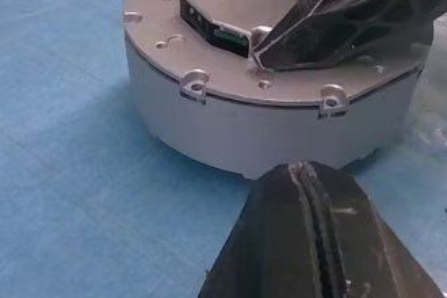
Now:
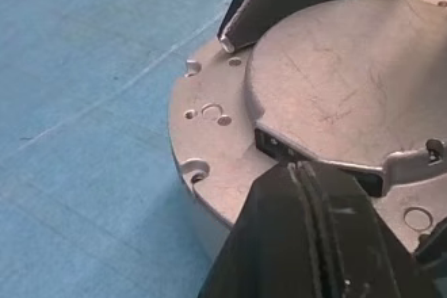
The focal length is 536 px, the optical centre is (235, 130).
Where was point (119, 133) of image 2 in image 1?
[99, 16]
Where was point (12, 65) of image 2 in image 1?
out of view
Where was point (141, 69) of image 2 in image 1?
out of view
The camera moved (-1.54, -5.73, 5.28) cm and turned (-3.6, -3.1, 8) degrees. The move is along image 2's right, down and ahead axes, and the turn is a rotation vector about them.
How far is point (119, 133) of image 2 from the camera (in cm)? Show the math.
Match in image 1: (99, 16)
Lens distortion: small
Without the rotation = (99, 16) rotated by (3.6, 3.1, -8) degrees = (111, 0)
Shift in y = 0 − 133 = -133 px
Pixels from centre = 0 − 130 = -130 px
Depth = (focal length × move down − pixels from centre × move ahead) ÷ shift = (536 × (-5.73) − (-130) × 5.28) ÷ (-133) = (-3071.28 − (-686.4)) ÷ (-133) = -2384.88 ÷ (-133) = 17.9 cm
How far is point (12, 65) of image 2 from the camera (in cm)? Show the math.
Match in image 1: out of view, so can't triangulate
Depth ≈ 21.3 cm
